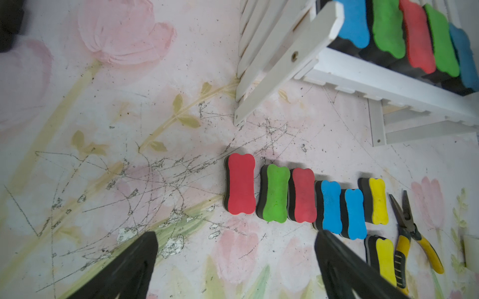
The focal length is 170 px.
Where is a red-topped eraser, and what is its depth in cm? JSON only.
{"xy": [240, 200], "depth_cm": 21.0}
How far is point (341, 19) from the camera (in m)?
0.089
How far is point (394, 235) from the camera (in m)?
0.307
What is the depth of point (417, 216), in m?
0.334
